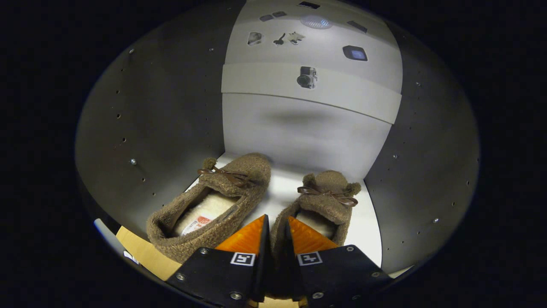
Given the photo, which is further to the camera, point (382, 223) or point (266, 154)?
point (266, 154)

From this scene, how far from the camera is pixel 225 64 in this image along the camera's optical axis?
0.196 meters

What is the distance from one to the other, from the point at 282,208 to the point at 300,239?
0.118 meters

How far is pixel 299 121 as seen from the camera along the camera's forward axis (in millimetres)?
238

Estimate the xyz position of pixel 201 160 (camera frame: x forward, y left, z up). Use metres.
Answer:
(0.236, 0.142, -0.002)

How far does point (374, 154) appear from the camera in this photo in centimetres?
23.5

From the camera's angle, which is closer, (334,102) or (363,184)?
(334,102)

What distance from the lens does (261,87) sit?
216 millimetres

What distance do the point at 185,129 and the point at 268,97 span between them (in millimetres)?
152

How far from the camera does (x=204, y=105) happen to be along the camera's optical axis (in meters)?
0.203

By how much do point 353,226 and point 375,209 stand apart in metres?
0.067

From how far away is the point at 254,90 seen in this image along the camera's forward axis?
0.221m

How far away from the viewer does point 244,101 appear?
237mm

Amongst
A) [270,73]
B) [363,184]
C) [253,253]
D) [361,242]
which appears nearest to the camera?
[253,253]

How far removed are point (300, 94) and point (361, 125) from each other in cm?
12.3

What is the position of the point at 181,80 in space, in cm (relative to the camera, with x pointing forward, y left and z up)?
(13.0, 13.5, 12.7)

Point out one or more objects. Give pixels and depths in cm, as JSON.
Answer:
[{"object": "pale back wall", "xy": [307, 133], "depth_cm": 24.7}, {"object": "white shelf", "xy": [282, 188], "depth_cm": 24.2}]

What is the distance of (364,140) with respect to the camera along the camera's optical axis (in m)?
0.224
